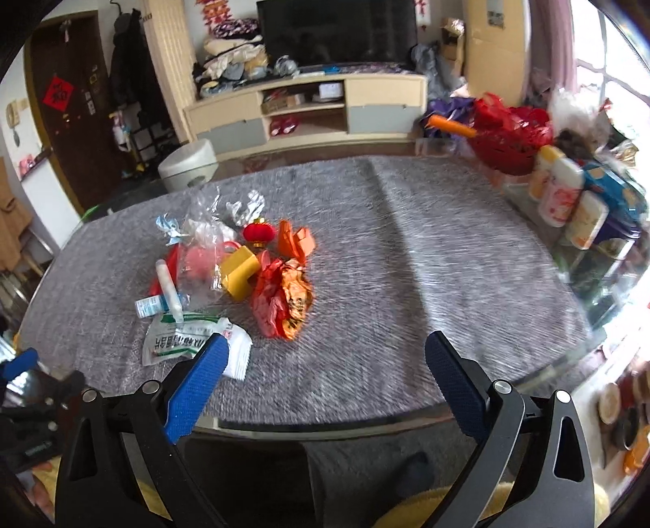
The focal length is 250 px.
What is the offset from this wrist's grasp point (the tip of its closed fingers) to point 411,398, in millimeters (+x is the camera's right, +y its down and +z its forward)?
(63, 61, 31)

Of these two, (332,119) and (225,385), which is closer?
(225,385)

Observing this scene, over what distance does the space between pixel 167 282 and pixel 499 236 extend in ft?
1.294

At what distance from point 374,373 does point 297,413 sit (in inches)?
2.62

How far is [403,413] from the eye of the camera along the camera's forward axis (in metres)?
0.154

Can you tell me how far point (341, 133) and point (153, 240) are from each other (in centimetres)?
136.1

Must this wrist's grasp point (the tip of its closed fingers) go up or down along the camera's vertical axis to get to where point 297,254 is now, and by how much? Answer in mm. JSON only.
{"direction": "up", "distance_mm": 49}

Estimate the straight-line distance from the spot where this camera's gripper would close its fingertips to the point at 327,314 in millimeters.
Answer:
91

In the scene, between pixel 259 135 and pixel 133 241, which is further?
pixel 259 135

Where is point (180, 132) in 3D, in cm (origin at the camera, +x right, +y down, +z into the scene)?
(-92.3, -86.0, 123.2)

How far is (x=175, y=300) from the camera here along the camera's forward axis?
0.216 m

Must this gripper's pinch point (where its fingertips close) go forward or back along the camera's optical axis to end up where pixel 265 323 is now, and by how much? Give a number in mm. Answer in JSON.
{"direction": "forward", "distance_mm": 71}

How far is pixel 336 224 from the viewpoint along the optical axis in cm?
30.2

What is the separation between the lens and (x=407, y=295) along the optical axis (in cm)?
21.9

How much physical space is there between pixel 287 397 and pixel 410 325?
0.116 metres

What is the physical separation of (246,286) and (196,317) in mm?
59

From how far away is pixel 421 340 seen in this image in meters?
0.188

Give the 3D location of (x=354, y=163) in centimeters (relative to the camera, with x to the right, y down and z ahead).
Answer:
(5.1, -18.0, 40.7)

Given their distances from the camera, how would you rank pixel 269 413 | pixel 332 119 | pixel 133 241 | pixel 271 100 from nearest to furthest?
pixel 269 413 → pixel 133 241 → pixel 271 100 → pixel 332 119

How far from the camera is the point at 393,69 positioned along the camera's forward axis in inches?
46.24

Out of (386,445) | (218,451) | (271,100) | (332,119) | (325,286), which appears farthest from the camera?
(332,119)

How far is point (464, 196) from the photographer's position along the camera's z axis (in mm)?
321

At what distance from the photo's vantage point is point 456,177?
0.360 m

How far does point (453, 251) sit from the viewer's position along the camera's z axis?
25.4 centimetres

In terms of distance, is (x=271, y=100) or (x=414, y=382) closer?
(x=414, y=382)

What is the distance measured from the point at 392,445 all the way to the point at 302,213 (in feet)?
1.619

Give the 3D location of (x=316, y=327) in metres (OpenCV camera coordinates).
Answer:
(-0.007, 0.052, 0.212)
